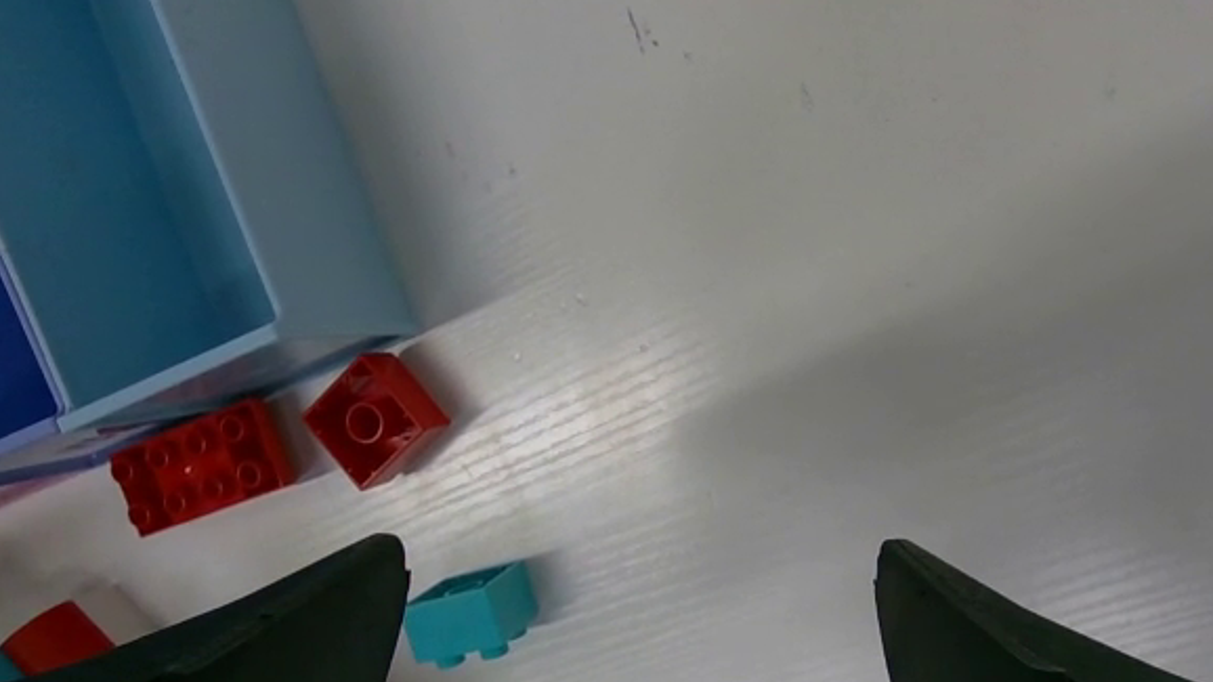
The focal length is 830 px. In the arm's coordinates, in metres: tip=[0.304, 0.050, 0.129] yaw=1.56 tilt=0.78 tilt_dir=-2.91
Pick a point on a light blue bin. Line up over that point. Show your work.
Light blue bin: at (181, 231)
Where the gripper would land: (737, 469)
Gap right in the image ~ -0.194 m
Gap up in the image ~ 0.077 m
Image right, in the arm's axes = (cos(yaw), sin(yaw)) = (cos(1.56), sin(1.56)) = (0.011, 1.000)
Image up, in the arm's axes = (-sin(yaw), cos(yaw)) = (-1.000, 0.011)
Move = gap right * image right + gap up * image up = -0.194 * (0.011, 1.000) + 0.077 * (-1.000, 0.011) = (-0.079, -0.193) m
Target = tip + move = (0.304, 0.050) + (-0.079, -0.193) = (0.225, -0.143) m
Distance to move = sqrt((-0.079)**2 + (-0.193)**2) = 0.209 m
Lined up before moving (within 0.02 m)? 0.209 >= 0.02, so no
